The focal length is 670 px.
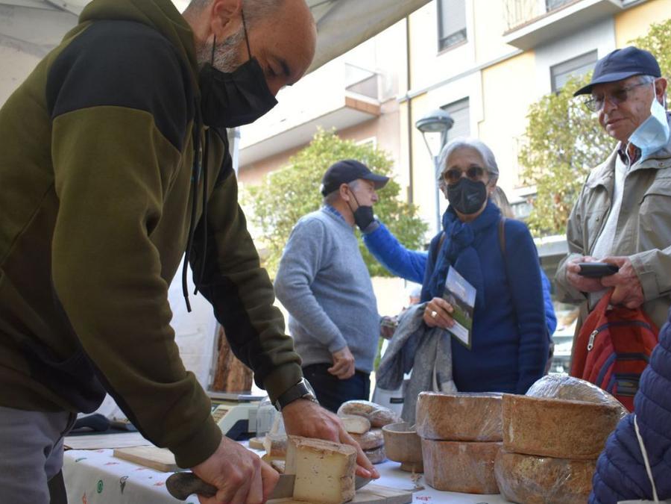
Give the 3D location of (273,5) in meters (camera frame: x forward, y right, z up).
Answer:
(1.40, -0.13, 0.51)

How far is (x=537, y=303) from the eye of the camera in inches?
97.9

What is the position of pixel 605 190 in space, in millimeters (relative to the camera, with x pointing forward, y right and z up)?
(2572, 1040, 236)

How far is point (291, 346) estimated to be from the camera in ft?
5.46

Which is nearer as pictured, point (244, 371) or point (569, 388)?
point (569, 388)

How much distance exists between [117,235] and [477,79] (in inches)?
577

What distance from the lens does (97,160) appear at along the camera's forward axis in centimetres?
103

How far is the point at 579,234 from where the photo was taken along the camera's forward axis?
2.74m

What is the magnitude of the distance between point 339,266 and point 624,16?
11.4 m

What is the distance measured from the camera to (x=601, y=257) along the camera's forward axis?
2.44 meters

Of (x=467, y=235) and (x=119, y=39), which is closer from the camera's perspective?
(x=119, y=39)

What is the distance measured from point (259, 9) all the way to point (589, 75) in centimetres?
1090

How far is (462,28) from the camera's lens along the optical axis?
1555cm

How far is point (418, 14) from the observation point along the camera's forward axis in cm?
1678

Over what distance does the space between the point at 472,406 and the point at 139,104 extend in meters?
0.89

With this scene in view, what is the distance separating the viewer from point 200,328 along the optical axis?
374 centimetres

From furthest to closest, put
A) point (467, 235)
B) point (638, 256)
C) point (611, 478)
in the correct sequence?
1. point (467, 235)
2. point (638, 256)
3. point (611, 478)

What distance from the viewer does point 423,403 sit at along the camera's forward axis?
1.49 m

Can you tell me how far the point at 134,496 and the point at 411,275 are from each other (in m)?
2.72

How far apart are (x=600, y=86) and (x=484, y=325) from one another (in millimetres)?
1011

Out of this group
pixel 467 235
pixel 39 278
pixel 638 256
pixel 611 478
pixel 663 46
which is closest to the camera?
pixel 611 478

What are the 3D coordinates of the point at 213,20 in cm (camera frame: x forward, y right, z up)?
(141, -25, 48)

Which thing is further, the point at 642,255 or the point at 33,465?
the point at 642,255
